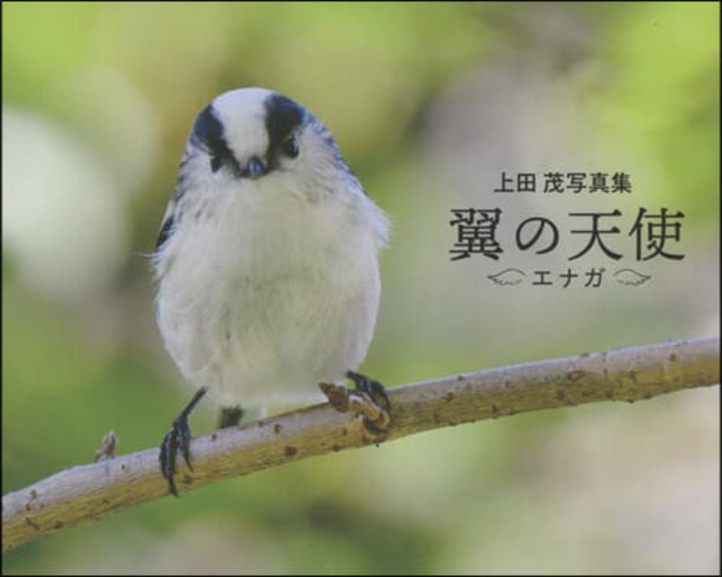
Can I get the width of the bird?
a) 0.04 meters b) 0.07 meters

a

